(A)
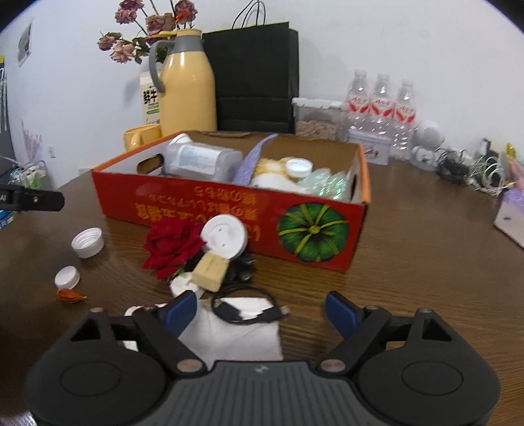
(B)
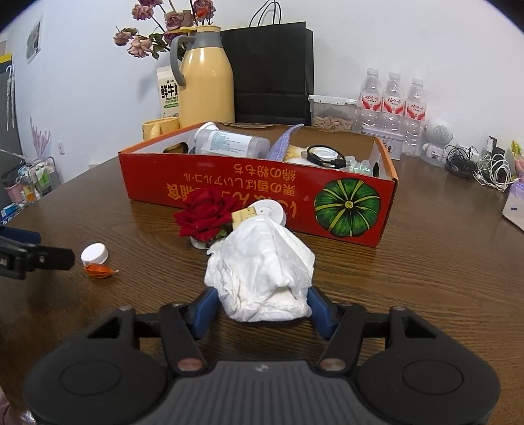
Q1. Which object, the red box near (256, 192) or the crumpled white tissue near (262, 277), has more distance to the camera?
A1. the red box

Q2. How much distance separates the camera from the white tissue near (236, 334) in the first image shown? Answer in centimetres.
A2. about 14.9 cm

